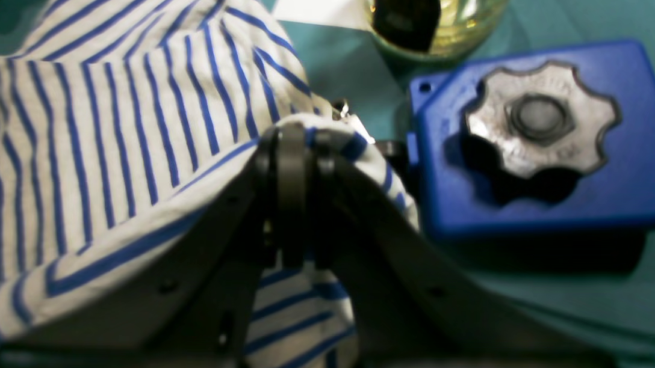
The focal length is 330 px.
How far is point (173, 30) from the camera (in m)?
0.274
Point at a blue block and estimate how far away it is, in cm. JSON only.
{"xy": [537, 138], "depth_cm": 15.0}
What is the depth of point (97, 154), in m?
0.249
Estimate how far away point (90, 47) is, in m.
0.276
